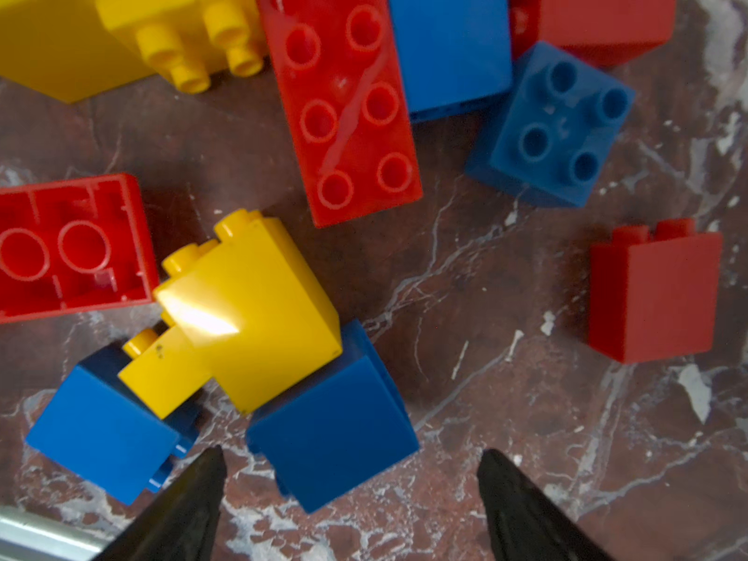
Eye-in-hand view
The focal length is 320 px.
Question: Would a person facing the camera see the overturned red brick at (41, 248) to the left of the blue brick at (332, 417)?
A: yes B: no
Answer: B

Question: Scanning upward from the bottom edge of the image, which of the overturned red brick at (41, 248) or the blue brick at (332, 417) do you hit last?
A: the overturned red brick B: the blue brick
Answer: A

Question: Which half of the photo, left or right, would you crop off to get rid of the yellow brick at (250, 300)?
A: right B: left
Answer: B

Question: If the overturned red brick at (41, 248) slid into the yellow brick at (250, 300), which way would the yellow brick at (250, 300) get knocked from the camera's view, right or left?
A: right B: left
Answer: A

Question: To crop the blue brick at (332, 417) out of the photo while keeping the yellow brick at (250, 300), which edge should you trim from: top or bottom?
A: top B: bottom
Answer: B

